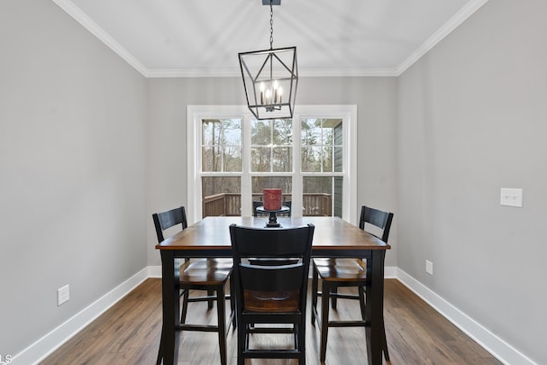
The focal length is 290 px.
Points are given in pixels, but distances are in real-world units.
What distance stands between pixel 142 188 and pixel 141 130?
0.70m

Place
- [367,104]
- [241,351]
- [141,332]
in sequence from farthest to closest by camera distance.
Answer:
[367,104] → [141,332] → [241,351]

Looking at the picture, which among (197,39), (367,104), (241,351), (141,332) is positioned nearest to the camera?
(241,351)

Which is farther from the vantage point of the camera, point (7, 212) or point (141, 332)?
point (141, 332)

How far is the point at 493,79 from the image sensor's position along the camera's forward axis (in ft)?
6.75

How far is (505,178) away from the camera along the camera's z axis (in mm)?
1960

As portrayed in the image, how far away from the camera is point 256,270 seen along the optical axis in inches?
58.9

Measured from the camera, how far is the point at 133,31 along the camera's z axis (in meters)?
2.63

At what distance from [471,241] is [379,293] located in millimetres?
1105

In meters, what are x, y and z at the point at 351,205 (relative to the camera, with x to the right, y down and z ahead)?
(0.97, 0.29, 3.57)

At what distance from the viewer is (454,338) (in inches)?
87.5

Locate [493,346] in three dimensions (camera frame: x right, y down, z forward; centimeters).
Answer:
(154, 115, 202)

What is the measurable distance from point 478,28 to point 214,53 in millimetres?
2372

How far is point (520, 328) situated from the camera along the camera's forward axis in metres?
1.83

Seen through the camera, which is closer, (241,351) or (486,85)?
(241,351)

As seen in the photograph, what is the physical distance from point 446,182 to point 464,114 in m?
0.61

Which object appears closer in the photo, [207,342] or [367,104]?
[207,342]

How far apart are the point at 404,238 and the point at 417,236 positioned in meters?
0.32

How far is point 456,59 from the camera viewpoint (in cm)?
246

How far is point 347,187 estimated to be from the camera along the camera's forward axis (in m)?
3.67

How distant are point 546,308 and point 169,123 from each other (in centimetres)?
372

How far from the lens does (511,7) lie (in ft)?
6.28

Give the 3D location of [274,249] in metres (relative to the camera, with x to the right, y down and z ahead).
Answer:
(0.00, 0.33, 1.43)
